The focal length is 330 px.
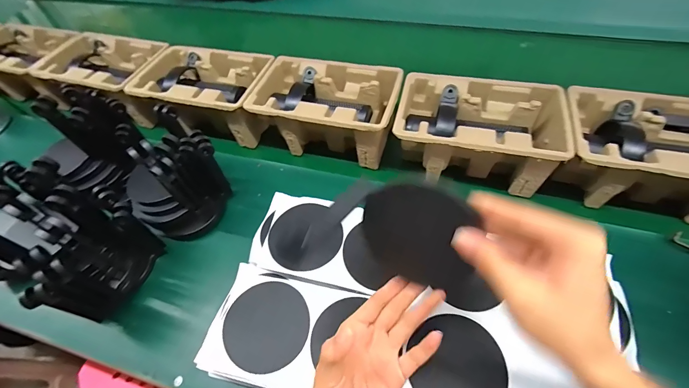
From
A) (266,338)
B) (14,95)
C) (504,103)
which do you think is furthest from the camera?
(14,95)

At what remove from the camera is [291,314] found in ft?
1.20

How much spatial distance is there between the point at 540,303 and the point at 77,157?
704mm

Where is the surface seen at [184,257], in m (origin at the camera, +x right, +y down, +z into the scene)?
(-0.238, 0.094, 0.484)

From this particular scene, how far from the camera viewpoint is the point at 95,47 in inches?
25.70

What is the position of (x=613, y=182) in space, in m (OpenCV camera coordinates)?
(0.348, -0.015, 0.422)

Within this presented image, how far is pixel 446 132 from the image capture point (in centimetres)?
46.2

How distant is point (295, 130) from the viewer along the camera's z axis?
1.714ft

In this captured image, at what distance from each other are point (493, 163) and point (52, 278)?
1.825 feet

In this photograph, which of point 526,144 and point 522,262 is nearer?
point 522,262

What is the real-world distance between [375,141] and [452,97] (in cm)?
13.8

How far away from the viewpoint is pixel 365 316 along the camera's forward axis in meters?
0.30

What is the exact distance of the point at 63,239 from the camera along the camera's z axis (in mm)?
351

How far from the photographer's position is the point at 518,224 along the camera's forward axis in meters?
0.23

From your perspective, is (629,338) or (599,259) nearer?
(599,259)

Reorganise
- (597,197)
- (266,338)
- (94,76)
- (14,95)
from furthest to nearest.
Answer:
(14,95)
(94,76)
(597,197)
(266,338)

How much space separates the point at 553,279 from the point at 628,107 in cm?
38.6

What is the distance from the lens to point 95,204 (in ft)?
1.39

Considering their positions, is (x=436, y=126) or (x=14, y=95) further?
(x=14, y=95)

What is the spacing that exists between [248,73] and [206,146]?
19.9 centimetres

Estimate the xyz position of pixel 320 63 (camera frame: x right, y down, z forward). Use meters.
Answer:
(-0.042, -0.224, 0.558)

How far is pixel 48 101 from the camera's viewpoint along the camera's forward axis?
43.5 centimetres

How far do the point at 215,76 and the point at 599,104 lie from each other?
61.2 centimetres
